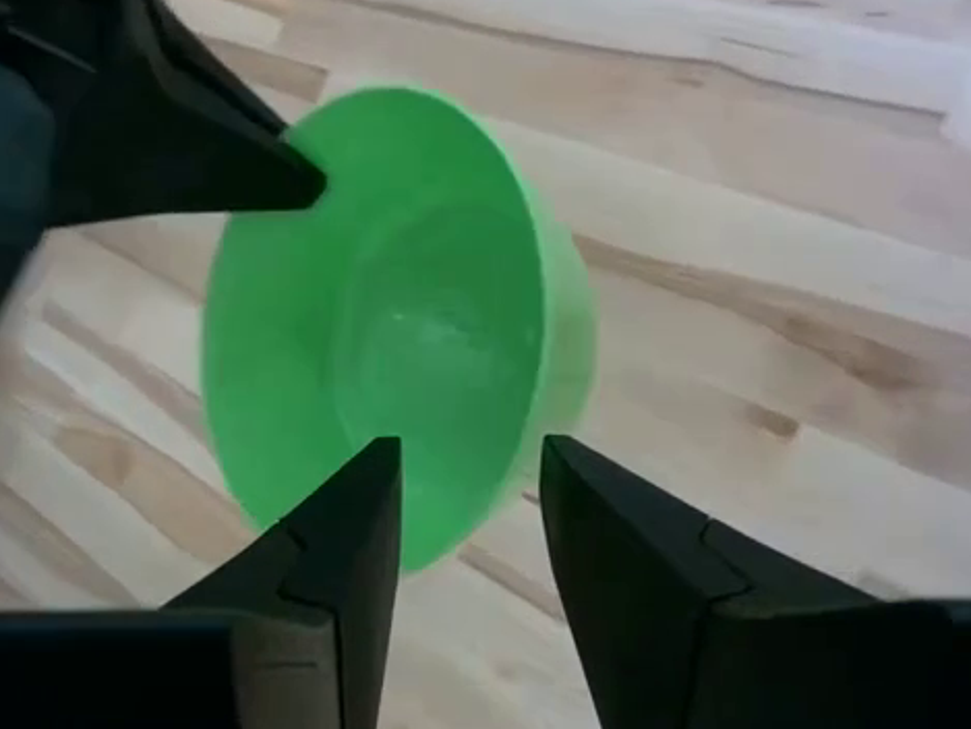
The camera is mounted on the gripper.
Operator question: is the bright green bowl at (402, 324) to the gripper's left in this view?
yes
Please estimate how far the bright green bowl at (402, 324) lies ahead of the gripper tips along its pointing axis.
approximately 107 mm
